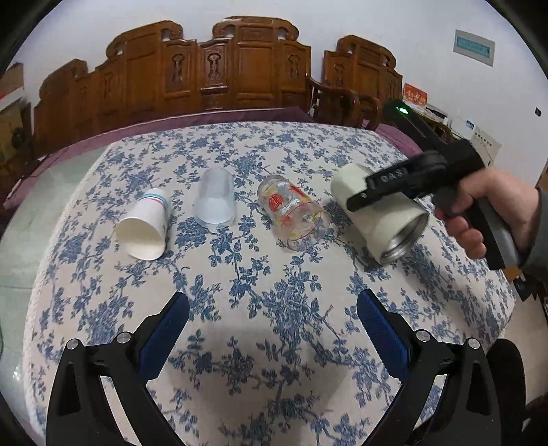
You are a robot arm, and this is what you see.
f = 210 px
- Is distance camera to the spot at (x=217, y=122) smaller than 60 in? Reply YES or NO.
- YES
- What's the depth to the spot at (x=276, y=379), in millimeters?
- Estimated at 170 mm.
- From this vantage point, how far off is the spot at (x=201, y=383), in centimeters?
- Looks like 15.8 cm.
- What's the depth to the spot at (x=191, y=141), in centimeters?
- Estimated at 49.1 cm.
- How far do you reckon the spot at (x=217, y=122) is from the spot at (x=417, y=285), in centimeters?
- I'd say 102.9 cm.
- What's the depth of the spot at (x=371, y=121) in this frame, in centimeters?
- Its depth is about 79.2 cm.
